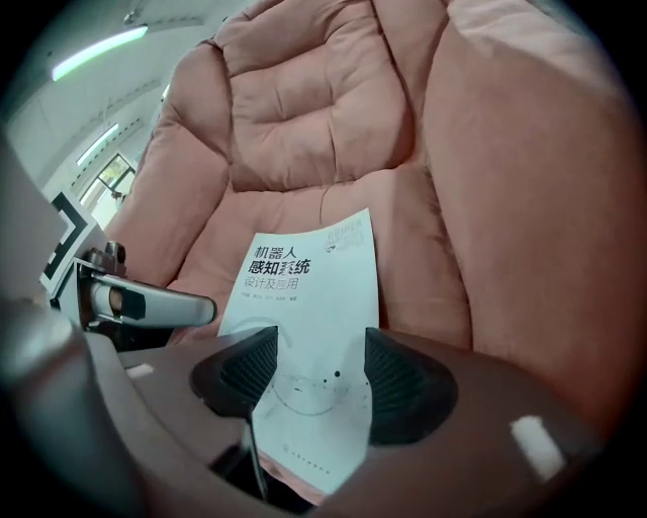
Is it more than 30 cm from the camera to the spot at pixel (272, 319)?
nope
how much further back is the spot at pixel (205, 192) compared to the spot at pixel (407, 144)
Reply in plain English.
Around 7.3 cm deeper.
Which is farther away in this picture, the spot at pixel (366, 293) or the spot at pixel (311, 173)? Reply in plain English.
The spot at pixel (311, 173) is deeper.
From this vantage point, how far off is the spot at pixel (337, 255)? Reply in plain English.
It's roughly 16.5 cm from the lens.
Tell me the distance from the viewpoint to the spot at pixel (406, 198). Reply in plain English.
13.7 cm from the camera.
